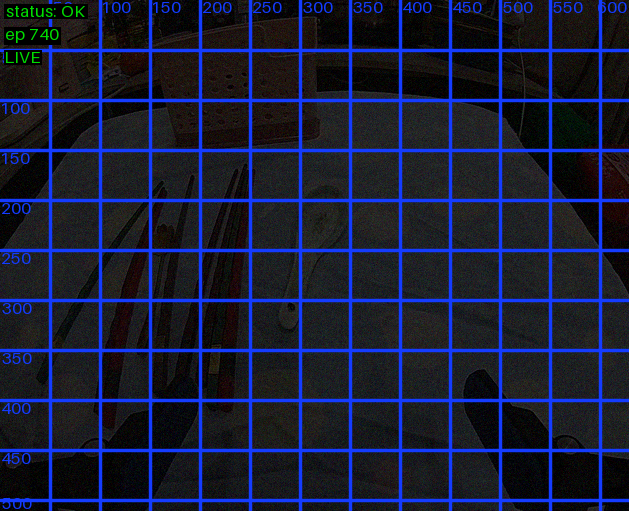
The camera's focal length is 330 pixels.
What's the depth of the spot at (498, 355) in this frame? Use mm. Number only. 177
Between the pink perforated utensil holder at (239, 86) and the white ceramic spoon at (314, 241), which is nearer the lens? white ceramic spoon
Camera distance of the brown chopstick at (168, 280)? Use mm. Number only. 231
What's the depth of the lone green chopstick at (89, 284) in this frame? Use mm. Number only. 237
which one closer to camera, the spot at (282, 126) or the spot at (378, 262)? spot at (378, 262)
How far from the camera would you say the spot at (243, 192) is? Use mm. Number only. 305
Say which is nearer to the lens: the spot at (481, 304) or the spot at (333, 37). spot at (481, 304)
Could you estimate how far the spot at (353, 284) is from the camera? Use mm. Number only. 222
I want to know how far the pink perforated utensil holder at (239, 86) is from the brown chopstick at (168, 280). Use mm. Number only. 231
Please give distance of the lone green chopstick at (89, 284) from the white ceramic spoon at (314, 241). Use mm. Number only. 196
